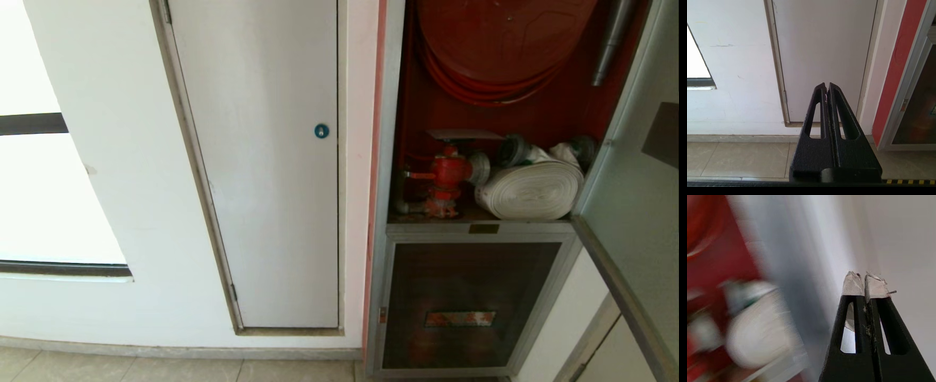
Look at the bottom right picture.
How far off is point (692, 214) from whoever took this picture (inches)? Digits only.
23.5
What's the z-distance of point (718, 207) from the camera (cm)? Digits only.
66.0
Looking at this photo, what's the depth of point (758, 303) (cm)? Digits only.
71.1
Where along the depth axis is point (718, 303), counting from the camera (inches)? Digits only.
29.4
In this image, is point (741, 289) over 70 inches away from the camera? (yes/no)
no
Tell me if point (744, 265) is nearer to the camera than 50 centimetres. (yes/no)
no
